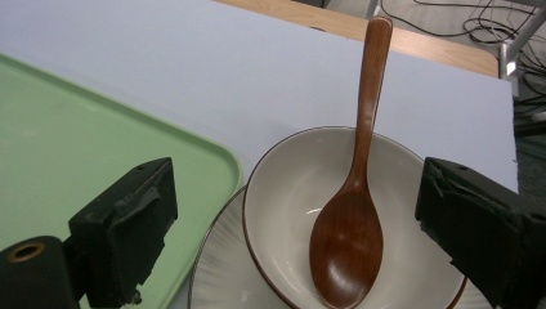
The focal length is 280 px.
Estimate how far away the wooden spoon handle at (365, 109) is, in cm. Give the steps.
Actual span ~ 11.1 cm
Opposite edges: (353, 182), (381, 16)
Span in the image = sqrt((381 - 353)**2 + (182 - 16)**2) = 168 px
Depth = focal length * actual span / span in the image = 280 * 11.1 / 168 = 18.5 cm
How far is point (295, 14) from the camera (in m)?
0.435
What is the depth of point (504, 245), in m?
0.063
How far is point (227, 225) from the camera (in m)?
0.186
